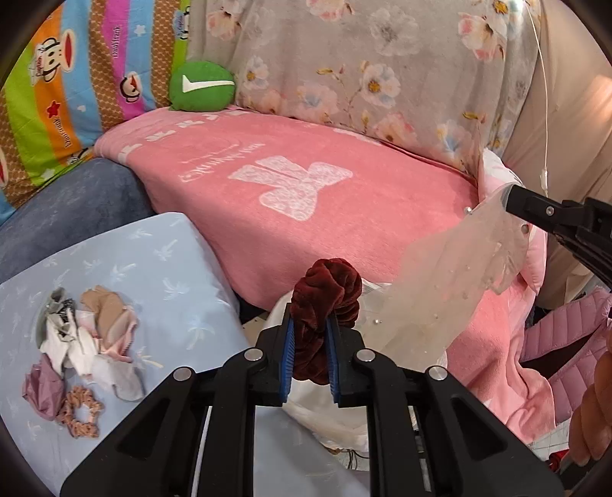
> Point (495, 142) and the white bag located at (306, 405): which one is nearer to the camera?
white bag located at (306, 405)
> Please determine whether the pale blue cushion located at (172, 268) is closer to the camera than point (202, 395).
no
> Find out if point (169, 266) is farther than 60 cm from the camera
no
